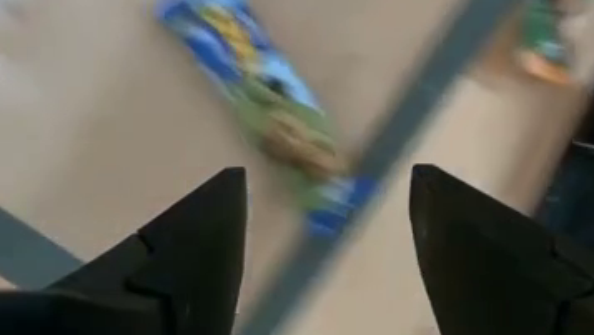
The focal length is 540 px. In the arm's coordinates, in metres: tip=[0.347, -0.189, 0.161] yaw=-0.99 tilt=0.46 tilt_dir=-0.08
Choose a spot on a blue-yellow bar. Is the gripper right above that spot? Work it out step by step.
Blue-yellow bar: at (258, 107)
Going straight down, the gripper lands at: (207, 140)
Error right in the image ≈ 0.023 m
Error up in the image ≈ 0.016 m
Image right, in the arm's axes = (cos(yaw), sin(yaw)) = (cos(-0.99), sin(-0.99)) = (0.549, -0.836)
Image up, in the arm's axes = (-sin(yaw), cos(yaw)) = (0.836, 0.549)
Move = error right × image right + error up × image up = 0.023 × (0.549, -0.836) + 0.016 × (0.836, 0.549) = (0.026, -0.010) m
New position = tip + move = (0.347, -0.189) + (0.026, -0.010) = (0.373, -0.199) m
Distance to move = √(0.026² + (-0.010)²) = 0.028 m
Lined up (within 0.02 m)? 0.028 ≥ 0.02, so no
